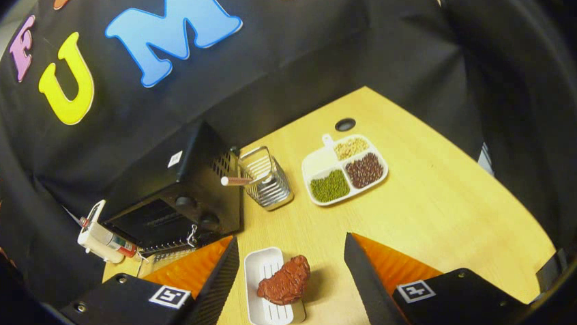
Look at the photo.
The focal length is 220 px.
**Question:** From the camera, how far is point [415, 267], in millimetres? Reply in plain English.
**Answer:** Relative to the camera, point [415, 267] sits at a depth of 89 millimeters.

**Question:** Give me the direct distance from point [395, 242] to point [162, 194]. (in millimetres) Reply in plain English.
**Answer:** The direct distance between point [395, 242] and point [162, 194] works out to 386 millimeters.

**Question:** Along the viewing direction, how far away is point [218, 55], in millimetres? Reply in plain English.
**Answer:** The image puts point [218, 55] at a depth of 505 millimeters.

**Question:** What is the depth value of point [321, 57], in millimetres? Reply in plain English.
**Answer:** Relative to the camera, point [321, 57] sits at a depth of 546 millimeters.

**Question:** is point [380, 121] further away than 270 millimeters from cam
Answer yes or no.
**Answer:** yes

**Question:** distance camera point [395, 242]
(in millimetres) Reply in plain English.
**Answer:** The camera's distance to point [395, 242] comes out to 273 millimeters.

**Question:** Estimate the distance from the camera to point [162, 194]. (in millimetres) Reply in plain English.
**Answer:** The distance from the camera to point [162, 194] is 333 millimeters.

**Question:** What's the range from the camera to point [380, 226], in millimetres? Reply in plain English.
**Answer:** The camera sees point [380, 226] at a depth of 307 millimeters.

